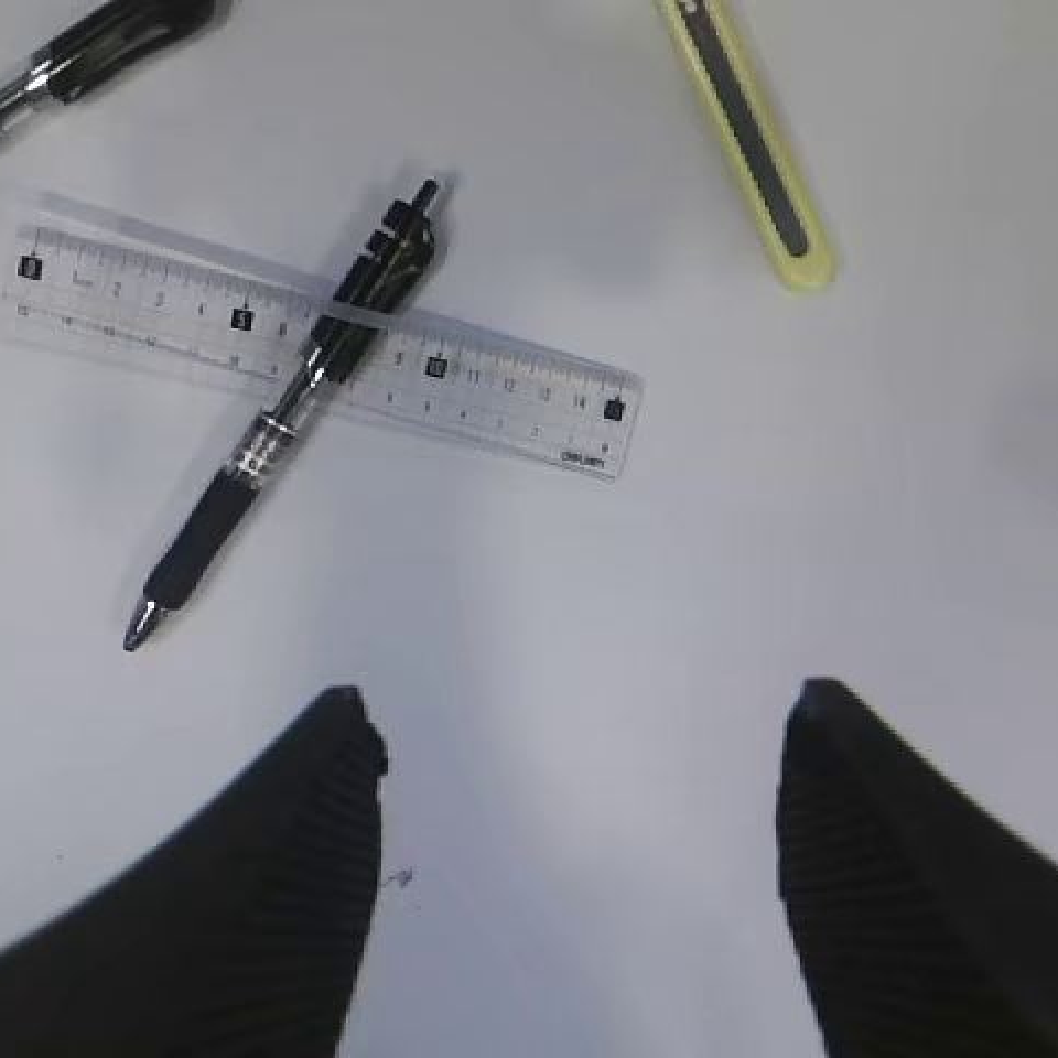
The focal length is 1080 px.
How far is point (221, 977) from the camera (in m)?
0.07
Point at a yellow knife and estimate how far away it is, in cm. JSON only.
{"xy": [746, 133], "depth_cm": 28.6}
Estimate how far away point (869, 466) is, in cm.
30.3
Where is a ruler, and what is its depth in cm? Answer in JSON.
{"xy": [318, 340], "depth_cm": 28.1}
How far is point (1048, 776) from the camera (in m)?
0.32
